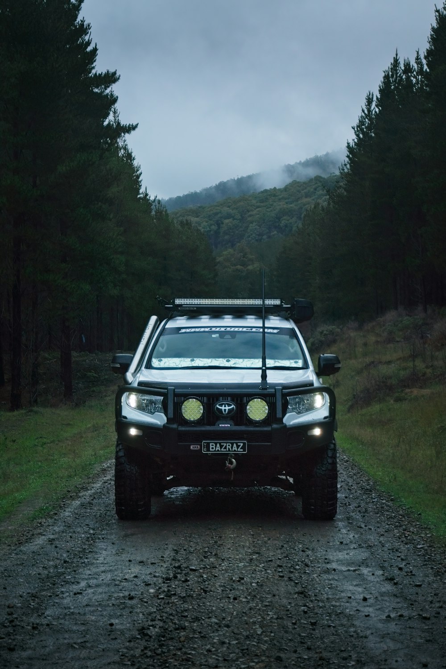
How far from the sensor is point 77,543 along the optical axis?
6.93 metres

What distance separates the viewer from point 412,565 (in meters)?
6.19

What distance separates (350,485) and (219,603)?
19.2 ft

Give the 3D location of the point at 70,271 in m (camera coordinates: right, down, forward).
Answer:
(-5.76, -2.37, 28.70)

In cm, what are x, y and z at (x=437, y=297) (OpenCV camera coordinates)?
(1380, -239, 4881)

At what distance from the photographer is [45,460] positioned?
47.2ft

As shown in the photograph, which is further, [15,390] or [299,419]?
[15,390]

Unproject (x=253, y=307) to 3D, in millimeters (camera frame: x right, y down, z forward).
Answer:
(393, -347, 9922)

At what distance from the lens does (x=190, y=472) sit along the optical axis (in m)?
7.76

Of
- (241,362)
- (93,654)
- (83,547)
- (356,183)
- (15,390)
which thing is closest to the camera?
(93,654)

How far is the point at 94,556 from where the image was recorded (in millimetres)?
6438

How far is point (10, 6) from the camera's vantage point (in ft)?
82.7

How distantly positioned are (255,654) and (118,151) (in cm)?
5575

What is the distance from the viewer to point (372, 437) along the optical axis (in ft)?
53.2

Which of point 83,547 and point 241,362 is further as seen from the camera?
point 241,362

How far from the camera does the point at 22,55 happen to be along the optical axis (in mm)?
25078

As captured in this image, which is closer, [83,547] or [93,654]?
[93,654]

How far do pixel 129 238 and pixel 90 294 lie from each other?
26845 mm

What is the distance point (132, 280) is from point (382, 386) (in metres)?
37.0

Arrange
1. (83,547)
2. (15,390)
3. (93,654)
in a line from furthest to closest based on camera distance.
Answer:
1. (15,390)
2. (83,547)
3. (93,654)

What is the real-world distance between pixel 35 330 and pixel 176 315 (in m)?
19.3

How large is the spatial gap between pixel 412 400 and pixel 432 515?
11935mm

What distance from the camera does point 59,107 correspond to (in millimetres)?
26391
